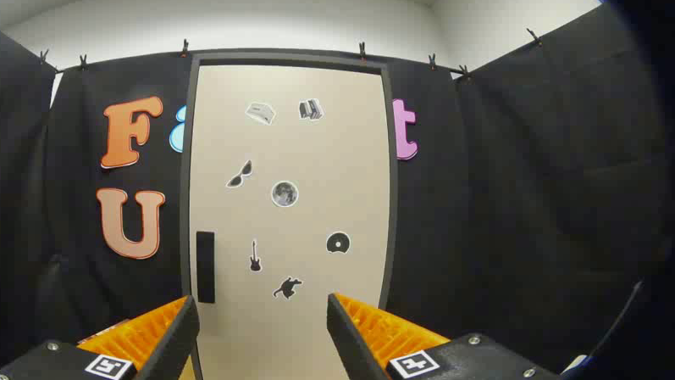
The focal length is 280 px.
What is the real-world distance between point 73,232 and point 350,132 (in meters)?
1.14

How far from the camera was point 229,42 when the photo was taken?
1025mm

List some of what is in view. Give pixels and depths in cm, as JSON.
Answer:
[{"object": "dark handle", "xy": [205, 266], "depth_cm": 39.0}, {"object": "closed cabinet door", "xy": [292, 326], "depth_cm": 42.9}]

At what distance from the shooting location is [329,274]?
0.45 meters

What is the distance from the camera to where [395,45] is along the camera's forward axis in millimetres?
1261

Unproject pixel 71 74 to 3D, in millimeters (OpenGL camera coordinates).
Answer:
(-1190, 646, -729)

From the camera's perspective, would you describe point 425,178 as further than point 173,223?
Yes

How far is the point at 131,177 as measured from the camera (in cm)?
82.5

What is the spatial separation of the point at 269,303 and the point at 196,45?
4.051 ft

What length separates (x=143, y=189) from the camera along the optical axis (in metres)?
0.84

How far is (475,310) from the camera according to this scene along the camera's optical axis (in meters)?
0.94

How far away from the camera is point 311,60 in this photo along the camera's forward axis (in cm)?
46.2

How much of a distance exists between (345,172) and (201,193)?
23.8 cm

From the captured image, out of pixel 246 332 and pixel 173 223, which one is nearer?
pixel 246 332

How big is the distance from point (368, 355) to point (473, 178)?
3.730ft

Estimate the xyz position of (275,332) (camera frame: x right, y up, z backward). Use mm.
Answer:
(-92, -289, -421)

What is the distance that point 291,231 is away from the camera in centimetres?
43.3

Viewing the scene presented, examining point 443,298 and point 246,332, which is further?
point 443,298
